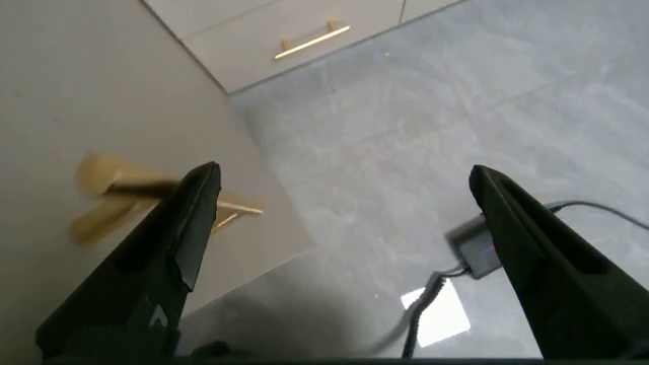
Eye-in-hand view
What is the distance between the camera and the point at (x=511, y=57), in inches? ~32.9 in
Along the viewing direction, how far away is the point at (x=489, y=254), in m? ~0.722 m
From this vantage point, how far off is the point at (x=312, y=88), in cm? ~86.0 cm
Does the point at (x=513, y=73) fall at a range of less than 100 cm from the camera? yes
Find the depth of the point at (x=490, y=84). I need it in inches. ~32.6 in
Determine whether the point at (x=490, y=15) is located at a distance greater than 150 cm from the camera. no
